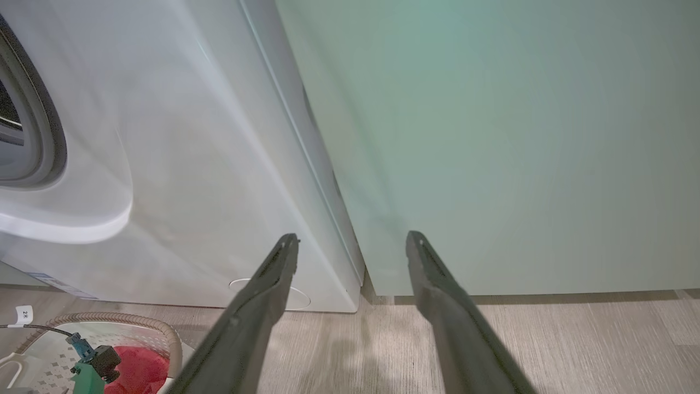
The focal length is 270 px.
[INFO] depth to the surface at (143, 285): 0.39 m
[INFO] the surface at (626, 145) depth (from camera): 0.14 m
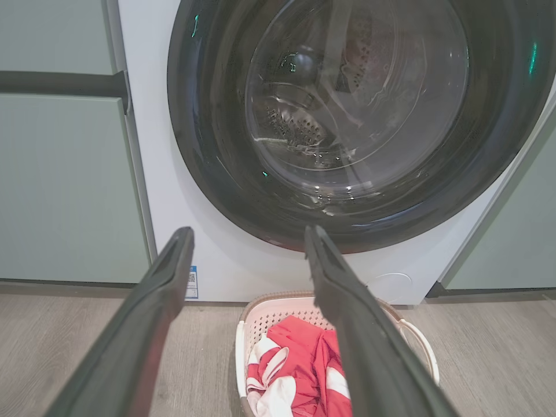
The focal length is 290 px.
[INFO] depth to the surface at (89, 20): 0.30 m
[INFO] the surface at (50, 328) depth (from camera): 0.59 m
